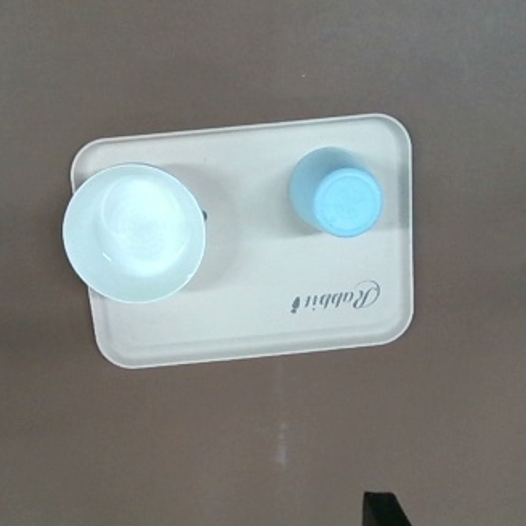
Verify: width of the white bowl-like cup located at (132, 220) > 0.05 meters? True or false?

true

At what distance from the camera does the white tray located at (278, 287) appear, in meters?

0.60 meters.

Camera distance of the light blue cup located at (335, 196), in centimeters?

It's roughly 49 centimeters from the lens.

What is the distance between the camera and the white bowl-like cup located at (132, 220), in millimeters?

Estimated at 559 millimeters.

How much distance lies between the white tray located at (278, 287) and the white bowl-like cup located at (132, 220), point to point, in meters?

~0.15 meters

